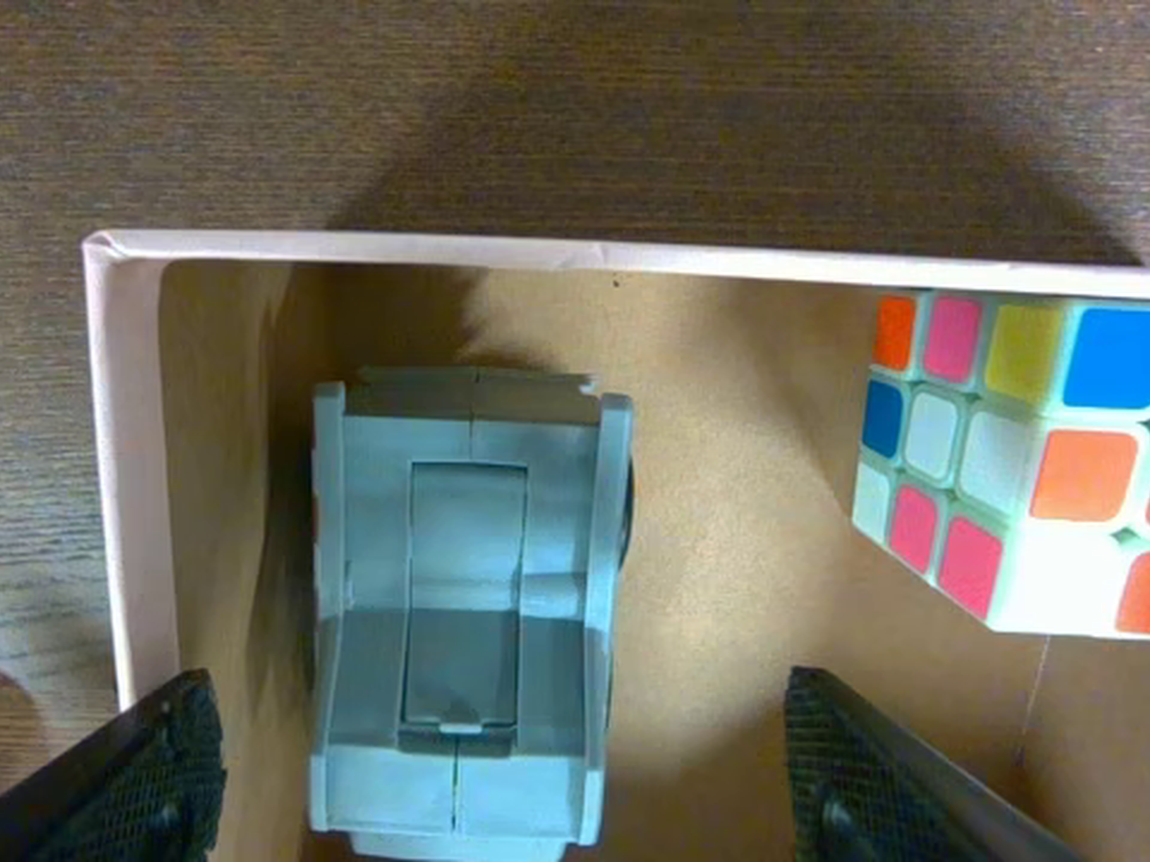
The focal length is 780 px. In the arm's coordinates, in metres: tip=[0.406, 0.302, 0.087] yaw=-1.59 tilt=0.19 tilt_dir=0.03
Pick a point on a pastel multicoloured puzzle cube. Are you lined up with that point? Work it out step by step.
Pastel multicoloured puzzle cube: at (1045, 468)
Going straight down, the gripper lands at: (483, 602)
Offset right in the image ~ 0.093 m
Offset up in the image ~ 0.020 m
Image right, in the arm's axes = (cos(yaw), sin(yaw)) = (cos(-1.59), sin(-1.59)) = (-0.019, -1.000)
Image up, in the arm's axes = (-sin(yaw), cos(yaw)) = (1.000, -0.019)
Move = offset right * image right + offset up * image up = 0.093 * (-0.019, -1.000) + 0.020 * (1.000, -0.019) = (0.018, -0.093) m
Target = tip + move = (0.406, 0.302) + (0.018, -0.093) = (0.424, 0.209) m
Distance to move = sqrt(0.018**2 + (-0.093)**2) = 0.095 m
Lined up (within 0.02 m)? 0.095 >= 0.02, so no
